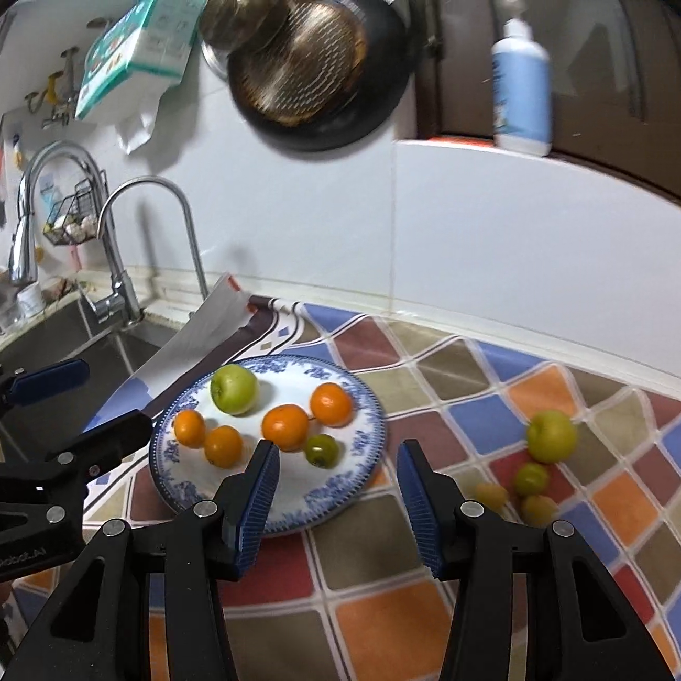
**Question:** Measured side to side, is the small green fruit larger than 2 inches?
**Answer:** nope

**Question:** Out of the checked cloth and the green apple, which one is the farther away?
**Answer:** the green apple

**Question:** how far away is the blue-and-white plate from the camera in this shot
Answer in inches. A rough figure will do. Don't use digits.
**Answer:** ten inches

